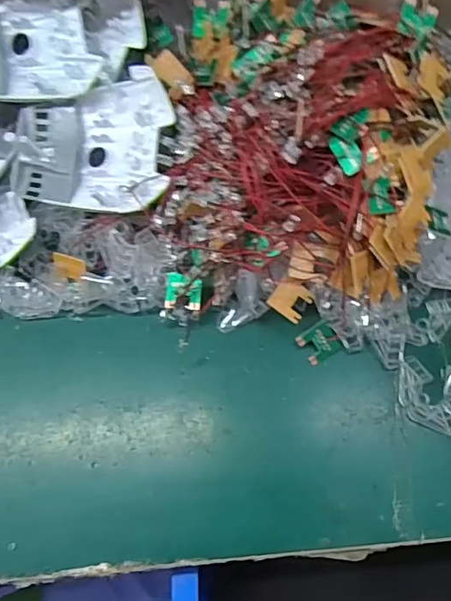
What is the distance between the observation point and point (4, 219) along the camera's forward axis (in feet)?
1.37

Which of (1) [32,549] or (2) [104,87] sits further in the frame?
(2) [104,87]

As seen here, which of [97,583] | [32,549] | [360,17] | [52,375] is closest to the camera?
[32,549]

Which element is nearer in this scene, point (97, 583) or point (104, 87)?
point (104, 87)

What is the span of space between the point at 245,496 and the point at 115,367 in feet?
0.45

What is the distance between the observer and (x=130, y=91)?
40.8 cm

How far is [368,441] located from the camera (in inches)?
14.18

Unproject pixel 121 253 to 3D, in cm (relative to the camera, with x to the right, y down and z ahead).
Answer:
(-7.0, -2.9, 39.2)

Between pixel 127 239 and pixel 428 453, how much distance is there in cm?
26.5

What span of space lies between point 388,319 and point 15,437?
28.2 cm

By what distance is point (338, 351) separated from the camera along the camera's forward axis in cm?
38.3

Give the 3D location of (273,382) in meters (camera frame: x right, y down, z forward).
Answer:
(0.037, 0.062, 0.383)

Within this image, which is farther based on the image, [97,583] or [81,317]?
[97,583]

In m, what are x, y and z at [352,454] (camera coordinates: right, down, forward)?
(0.092, 0.113, 0.358)

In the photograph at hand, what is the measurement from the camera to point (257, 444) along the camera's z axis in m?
0.37

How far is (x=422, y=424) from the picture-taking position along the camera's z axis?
1.176ft

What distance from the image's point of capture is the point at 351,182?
347 millimetres

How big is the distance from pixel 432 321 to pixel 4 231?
320 mm

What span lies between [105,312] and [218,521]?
176 mm

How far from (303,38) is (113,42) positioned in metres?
0.14

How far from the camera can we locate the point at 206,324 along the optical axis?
1.324ft

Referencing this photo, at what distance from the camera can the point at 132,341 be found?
15.91 inches

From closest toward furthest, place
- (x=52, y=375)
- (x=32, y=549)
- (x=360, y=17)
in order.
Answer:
1. (x=32, y=549)
2. (x=52, y=375)
3. (x=360, y=17)
